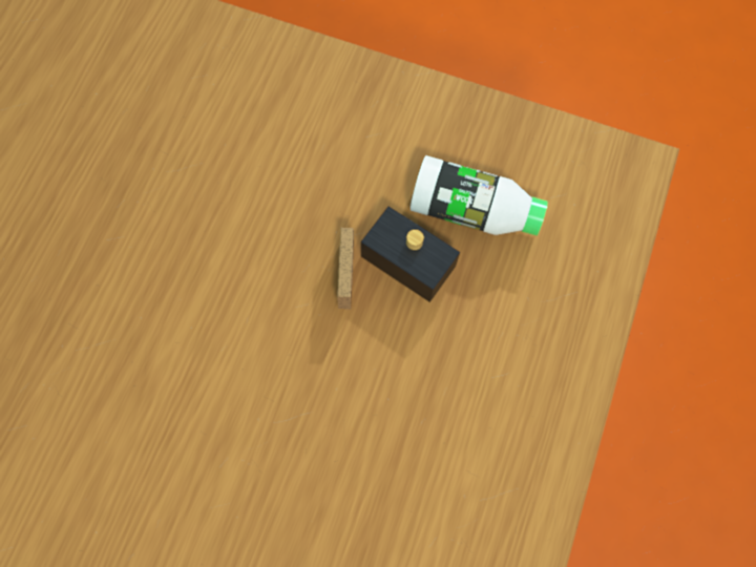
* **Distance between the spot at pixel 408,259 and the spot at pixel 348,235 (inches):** 2.1
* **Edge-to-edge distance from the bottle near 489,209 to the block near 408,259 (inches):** 0.5
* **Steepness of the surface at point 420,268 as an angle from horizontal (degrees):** 0
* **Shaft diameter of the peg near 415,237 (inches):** 0.5
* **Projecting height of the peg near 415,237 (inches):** 0.4
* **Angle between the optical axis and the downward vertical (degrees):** 20
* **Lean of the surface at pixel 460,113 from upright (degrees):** 90
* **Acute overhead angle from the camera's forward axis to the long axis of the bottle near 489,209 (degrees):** 76
